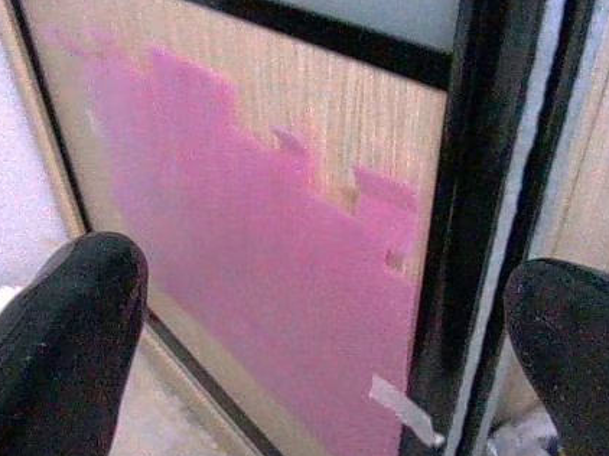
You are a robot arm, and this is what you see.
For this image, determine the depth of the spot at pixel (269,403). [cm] 71.8 cm or so.
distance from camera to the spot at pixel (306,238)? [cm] It's 47.1 cm away.
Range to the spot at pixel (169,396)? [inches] Around 38.9 in.
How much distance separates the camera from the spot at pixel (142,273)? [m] It's roughly 0.098 m from the lens.
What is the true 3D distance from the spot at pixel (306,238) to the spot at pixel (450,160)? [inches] Estimated: 6.9 in.
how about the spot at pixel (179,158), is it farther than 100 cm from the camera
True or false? false
